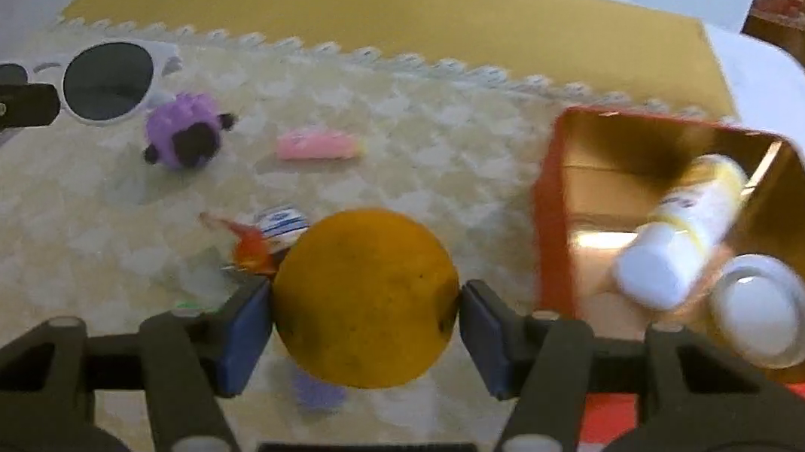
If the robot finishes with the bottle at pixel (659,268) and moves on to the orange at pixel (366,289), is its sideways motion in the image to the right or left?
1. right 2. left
2.
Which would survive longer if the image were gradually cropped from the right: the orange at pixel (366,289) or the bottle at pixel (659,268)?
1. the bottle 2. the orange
2.
